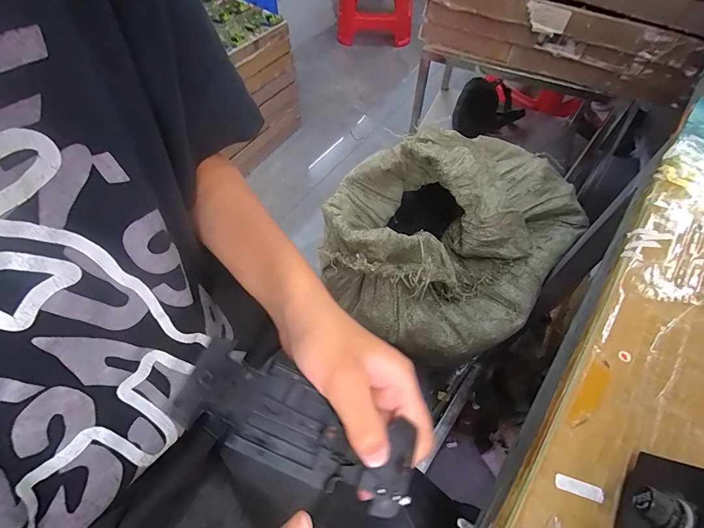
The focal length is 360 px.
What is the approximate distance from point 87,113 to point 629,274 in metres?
0.323

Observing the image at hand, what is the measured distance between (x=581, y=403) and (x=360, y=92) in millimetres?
1654

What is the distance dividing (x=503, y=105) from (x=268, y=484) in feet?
4.399

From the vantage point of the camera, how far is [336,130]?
1.616 m

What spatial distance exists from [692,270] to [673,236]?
0.026 metres

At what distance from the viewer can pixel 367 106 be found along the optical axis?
1.580m

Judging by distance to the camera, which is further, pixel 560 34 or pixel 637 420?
pixel 560 34

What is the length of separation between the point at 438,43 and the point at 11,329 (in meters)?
0.987

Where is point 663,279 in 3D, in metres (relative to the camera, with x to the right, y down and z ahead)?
(0.193, 0.010, 0.224)

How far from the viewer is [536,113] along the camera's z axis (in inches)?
51.56

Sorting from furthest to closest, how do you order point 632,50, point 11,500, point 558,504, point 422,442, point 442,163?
point 632,50 > point 442,163 > point 11,500 > point 422,442 > point 558,504

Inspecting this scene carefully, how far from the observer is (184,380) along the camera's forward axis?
0.985 feet

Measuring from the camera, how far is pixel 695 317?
0.693 feet

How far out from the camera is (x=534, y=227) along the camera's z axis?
22.59 inches

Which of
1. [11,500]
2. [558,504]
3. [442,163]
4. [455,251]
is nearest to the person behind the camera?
[558,504]

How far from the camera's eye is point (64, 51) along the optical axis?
0.544 ft

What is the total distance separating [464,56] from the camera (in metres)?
0.898

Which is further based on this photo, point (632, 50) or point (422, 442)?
point (632, 50)

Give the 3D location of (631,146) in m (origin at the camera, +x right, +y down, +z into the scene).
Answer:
(1.076, -0.451, 1.399)

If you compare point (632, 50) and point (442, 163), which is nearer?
point (442, 163)

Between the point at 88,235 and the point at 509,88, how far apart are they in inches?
58.12

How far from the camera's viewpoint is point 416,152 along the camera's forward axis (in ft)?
1.592

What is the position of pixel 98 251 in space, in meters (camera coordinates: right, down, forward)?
(-0.154, -0.007, 0.220)
